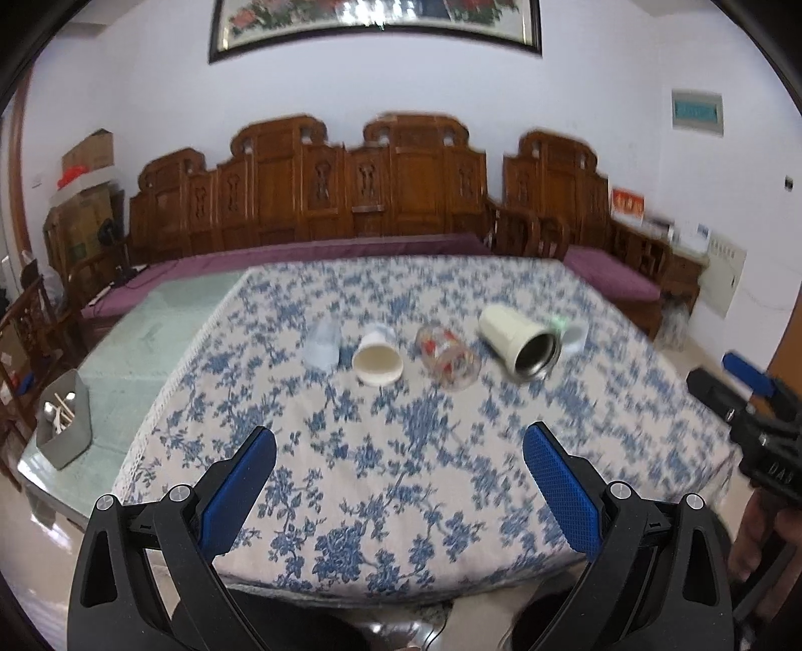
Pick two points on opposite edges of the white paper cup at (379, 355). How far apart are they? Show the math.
Physical span ≈ 6.4 cm
Endpoints: (354, 355), (400, 355)
Span in the image = 400 - 354 = 46 px
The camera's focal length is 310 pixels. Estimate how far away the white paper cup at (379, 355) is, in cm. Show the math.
Depth = focal length · physical span / span in the image = 310 · 6.4 / 46 = 43.1 cm
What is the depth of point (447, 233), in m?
1.461
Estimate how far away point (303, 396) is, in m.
0.421
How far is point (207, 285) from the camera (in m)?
0.763
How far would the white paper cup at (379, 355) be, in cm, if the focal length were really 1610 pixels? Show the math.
Depth = focal length · physical span / span in the image = 1610 · 6.4 / 46 = 224.0 cm
